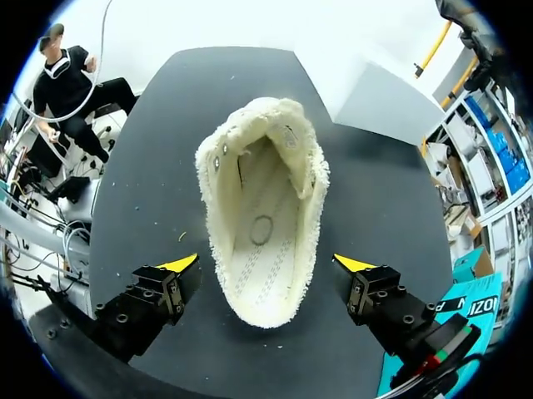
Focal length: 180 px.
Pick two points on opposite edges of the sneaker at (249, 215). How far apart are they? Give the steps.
Actual size ~ 8.0 cm
Edge pixels: (206, 223), (323, 202)
Apparent size = sqrt((323 - 206)**2 + (223 - 202)**2) = 119 px
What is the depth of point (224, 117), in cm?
24.8
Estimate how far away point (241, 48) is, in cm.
38.6
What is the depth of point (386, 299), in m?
0.054
